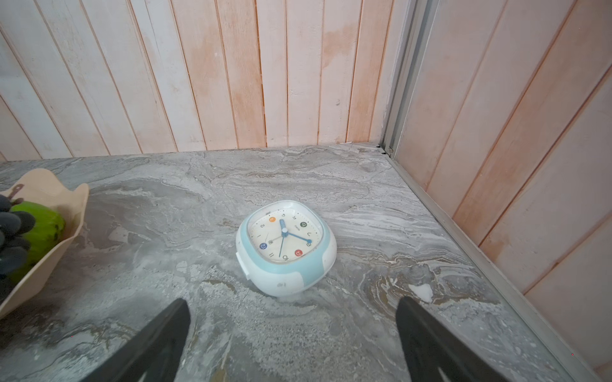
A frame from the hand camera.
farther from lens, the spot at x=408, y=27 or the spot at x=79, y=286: the spot at x=408, y=27
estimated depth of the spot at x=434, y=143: 14.6in
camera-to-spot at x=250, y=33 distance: 14.9in
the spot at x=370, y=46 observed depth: 15.6in
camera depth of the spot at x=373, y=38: 15.3in
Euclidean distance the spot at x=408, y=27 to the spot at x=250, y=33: 11.0in
